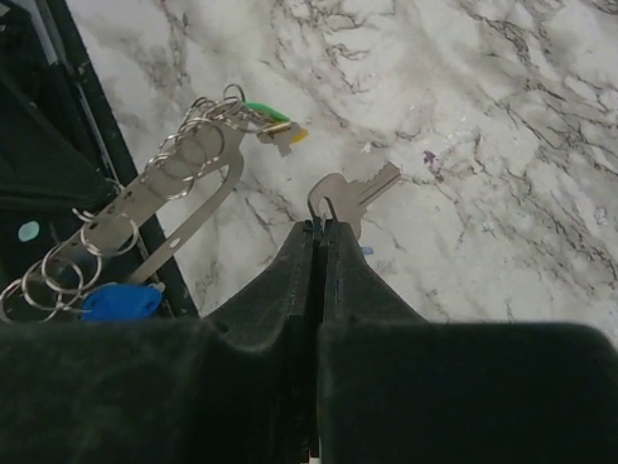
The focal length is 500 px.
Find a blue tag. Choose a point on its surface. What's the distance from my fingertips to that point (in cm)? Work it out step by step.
Where the fingertips would meet: pixel (328, 232), depth ≈ 14.9 cm
Blue tag: pixel (115, 301), depth ≈ 22.8 cm
Forward = object depth − fingertip depth = 22.8 − 14.9 = 7.9 cm
Right of the fingertips ≈ -10.2 cm
Down from the fingertips ≈ 4.3 cm
Straight-line distance = √(forward² + right² + down²) = √(7.9² + (-10.2)² + 4.3²) = 13.6 cm
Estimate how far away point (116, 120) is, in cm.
44.2
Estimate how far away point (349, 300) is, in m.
0.08
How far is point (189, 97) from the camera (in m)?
0.42
